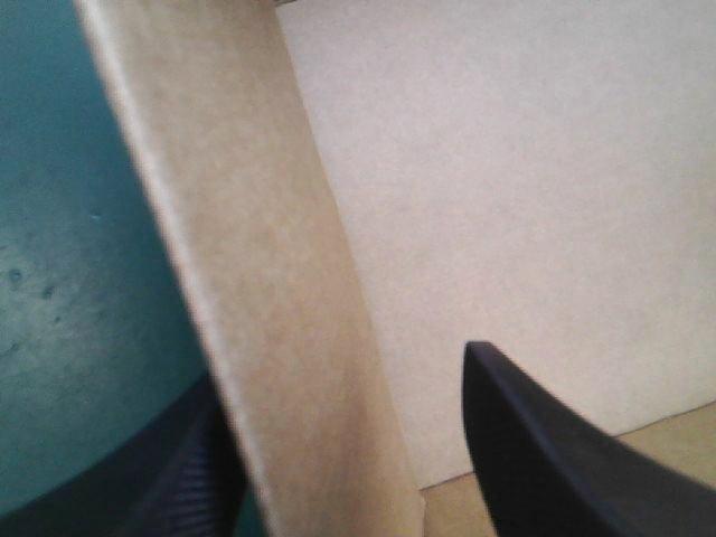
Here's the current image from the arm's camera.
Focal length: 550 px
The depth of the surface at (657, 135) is 0.187m.
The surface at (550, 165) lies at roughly 0.184m from the camera.
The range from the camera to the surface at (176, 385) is 0.187m.
